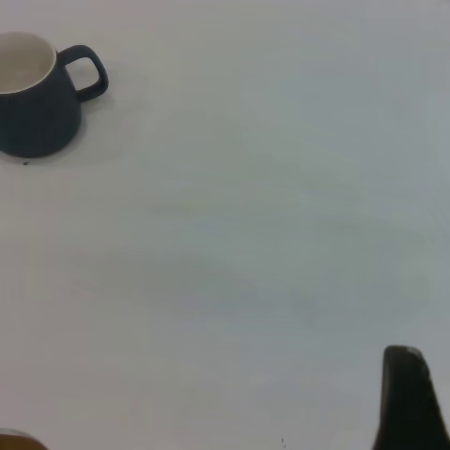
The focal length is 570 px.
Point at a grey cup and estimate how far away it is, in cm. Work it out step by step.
Location: (37, 102)
Edges: (54, 48), (54, 153)
Apparent size = 153 − 48 = 105 px
Real size ≈ 9.8 cm
Depth = focal length × real size / apparent size = 570 × 9.8 / 105 = 53.2 cm
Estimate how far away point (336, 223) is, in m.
0.54
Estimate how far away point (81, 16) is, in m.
0.64
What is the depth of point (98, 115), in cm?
57.3
